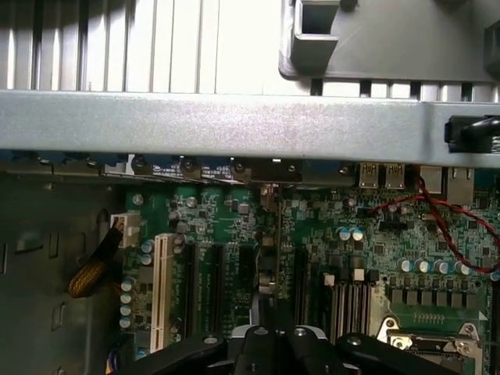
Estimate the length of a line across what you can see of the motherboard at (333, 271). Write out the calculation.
Actual span ≈ 27.5 cm
Endpoints: (124, 260), (491, 280)
Apparent span = √((491 − 124)² + (280 − 260)²) = 368 px
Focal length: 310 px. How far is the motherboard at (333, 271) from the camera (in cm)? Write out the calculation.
Depth = focal length × actual span / apparent span = 310 × 27.5 / 368 = 23.2 cm
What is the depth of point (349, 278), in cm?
21.6
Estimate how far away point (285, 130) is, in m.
0.081
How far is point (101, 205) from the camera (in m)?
0.219
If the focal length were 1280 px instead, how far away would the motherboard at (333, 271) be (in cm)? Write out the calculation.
Depth = focal length × actual span / apparent span = 1280 × 27.5 / 368 = 95.7 cm
